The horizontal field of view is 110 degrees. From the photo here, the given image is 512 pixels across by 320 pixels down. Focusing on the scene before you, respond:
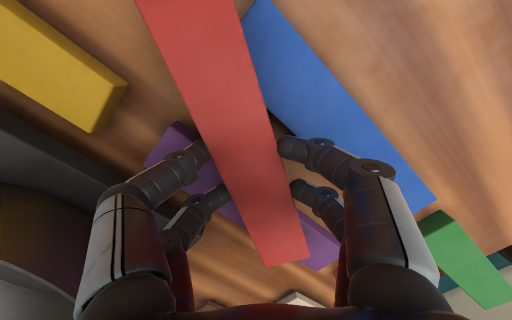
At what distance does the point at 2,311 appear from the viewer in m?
0.182

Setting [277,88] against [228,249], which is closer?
[277,88]

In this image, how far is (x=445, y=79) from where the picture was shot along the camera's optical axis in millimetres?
136

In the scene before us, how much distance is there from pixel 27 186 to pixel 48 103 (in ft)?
0.242

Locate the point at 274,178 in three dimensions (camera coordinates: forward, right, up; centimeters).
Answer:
(13.0, 1.3, -1.3)

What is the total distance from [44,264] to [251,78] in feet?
0.554

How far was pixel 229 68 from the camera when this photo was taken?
9.8 centimetres

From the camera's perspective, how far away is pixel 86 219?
0.149m

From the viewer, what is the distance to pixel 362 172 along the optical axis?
74 millimetres

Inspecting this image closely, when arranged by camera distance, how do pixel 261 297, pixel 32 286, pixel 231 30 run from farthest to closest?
pixel 261 297
pixel 32 286
pixel 231 30

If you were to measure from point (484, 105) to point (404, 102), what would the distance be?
66 millimetres

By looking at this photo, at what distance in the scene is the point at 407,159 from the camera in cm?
16.7

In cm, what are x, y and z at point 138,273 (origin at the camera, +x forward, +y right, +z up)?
(4.7, -3.0, -2.9)

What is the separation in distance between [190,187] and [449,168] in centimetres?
24.1

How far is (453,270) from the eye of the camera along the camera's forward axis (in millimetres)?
217

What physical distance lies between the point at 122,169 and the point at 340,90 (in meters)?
0.194

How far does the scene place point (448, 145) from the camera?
0.161m

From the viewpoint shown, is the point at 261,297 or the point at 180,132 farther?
the point at 261,297

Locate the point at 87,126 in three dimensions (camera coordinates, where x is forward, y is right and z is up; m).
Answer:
(0.131, -0.121, 0.024)

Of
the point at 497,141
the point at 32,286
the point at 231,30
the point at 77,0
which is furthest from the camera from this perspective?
the point at 32,286

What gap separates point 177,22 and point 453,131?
0.728 ft

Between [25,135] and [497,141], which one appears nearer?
[25,135]

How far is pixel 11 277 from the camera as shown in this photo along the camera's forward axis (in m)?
0.189
